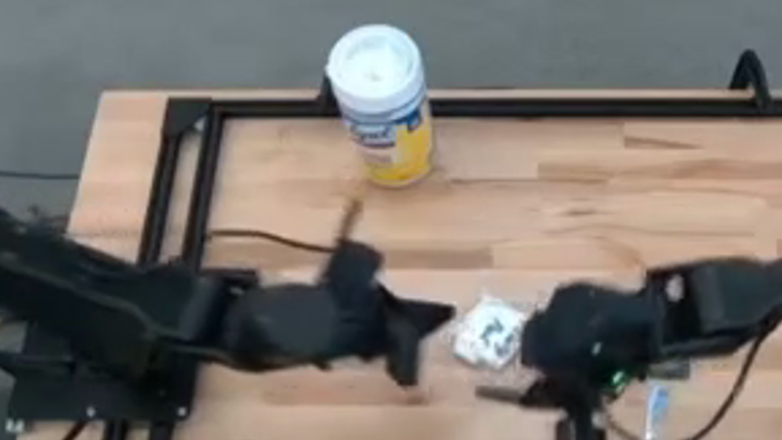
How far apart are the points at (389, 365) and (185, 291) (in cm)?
18.6
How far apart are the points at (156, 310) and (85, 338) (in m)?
0.195
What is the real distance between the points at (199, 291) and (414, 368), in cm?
19.6
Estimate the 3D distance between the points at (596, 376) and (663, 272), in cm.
12.4
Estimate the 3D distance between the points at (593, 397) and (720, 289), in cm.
18.9
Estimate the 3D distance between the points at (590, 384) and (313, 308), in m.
0.268
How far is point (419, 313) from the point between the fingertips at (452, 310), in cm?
5.0
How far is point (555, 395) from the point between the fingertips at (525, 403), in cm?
7.6
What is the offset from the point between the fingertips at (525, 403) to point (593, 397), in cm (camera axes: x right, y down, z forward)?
6.5, -1.8, -6.1
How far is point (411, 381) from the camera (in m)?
0.766
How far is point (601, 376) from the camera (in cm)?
80.0
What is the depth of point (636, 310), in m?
0.715
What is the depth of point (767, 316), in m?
0.706
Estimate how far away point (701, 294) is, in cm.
72.1
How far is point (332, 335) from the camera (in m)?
0.788
